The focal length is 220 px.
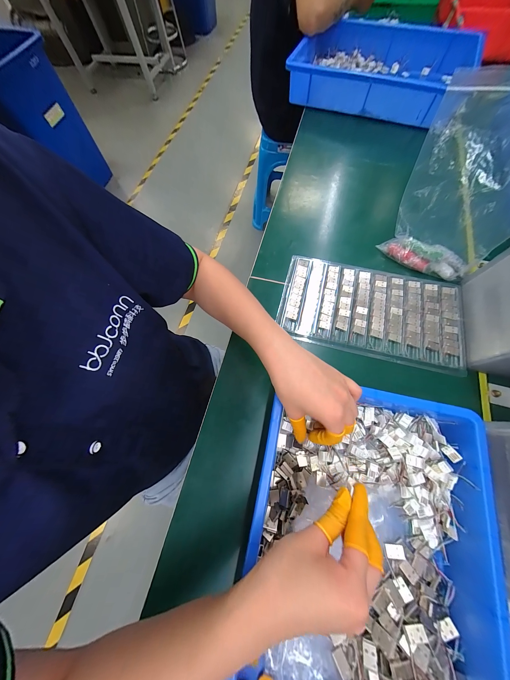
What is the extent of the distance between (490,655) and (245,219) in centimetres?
208.2

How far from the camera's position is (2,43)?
45.20 inches

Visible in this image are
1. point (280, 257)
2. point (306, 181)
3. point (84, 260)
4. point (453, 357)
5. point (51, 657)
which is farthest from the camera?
point (306, 181)

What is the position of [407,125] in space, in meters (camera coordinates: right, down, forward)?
(0.384, -0.540, 0.541)

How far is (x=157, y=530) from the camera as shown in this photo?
94.3 centimetres

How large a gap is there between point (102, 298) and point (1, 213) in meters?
0.074

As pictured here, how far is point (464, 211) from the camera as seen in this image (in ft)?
0.995

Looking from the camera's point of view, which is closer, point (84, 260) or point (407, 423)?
point (84, 260)

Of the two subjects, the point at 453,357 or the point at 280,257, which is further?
the point at 280,257

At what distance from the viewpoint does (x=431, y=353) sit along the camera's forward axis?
13.32 inches

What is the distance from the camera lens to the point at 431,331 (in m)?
0.347

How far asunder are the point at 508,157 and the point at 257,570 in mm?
522

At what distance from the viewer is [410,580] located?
0.238 m

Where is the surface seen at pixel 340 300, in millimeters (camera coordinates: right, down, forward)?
(149, -68, 374)

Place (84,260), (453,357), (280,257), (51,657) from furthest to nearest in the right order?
1. (280,257)
2. (453,357)
3. (51,657)
4. (84,260)

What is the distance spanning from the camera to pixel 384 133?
1.796 feet

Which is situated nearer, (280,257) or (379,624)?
(379,624)

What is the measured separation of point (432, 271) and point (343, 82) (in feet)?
1.692

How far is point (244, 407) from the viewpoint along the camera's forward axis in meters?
0.329

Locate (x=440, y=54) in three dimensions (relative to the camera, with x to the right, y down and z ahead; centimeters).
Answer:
(48.3, -74.5, 56.2)

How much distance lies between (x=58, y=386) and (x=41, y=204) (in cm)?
12.9

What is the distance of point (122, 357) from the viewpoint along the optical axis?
20.8 centimetres

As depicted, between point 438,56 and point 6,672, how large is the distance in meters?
1.264
